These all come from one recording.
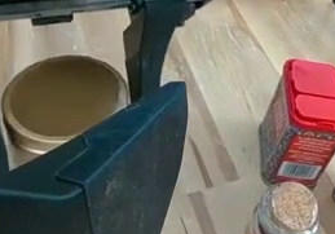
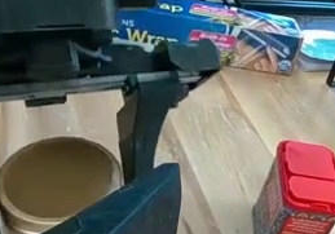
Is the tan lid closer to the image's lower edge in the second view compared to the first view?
yes
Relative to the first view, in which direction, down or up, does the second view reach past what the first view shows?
up
